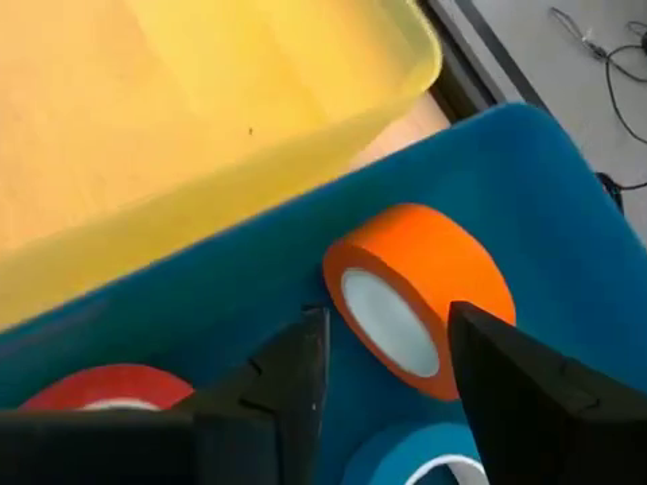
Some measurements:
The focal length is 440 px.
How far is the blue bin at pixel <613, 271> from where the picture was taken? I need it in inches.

5.8 inches

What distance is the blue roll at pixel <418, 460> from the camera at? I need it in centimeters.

13.1 centimeters

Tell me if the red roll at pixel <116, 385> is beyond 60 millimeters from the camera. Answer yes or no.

yes

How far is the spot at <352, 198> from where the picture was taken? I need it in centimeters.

12.7 centimeters

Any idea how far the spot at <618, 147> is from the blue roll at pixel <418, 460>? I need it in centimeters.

170.9 centimeters

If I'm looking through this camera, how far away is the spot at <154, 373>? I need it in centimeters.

12.0 centimeters

